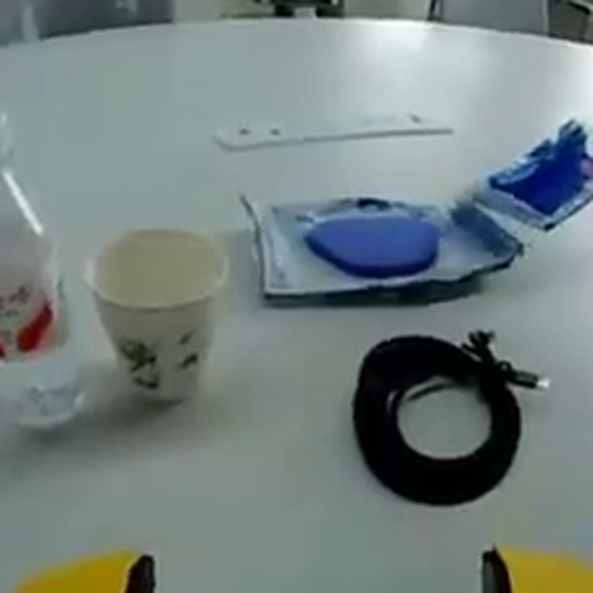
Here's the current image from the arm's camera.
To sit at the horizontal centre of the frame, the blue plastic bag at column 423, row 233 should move left.
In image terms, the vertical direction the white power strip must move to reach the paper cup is down.
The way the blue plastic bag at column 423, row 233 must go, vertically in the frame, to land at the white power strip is up.
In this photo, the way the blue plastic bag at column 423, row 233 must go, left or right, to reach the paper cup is left.
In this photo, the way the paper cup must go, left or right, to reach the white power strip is right.
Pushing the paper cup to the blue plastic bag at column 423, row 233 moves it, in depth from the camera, farther
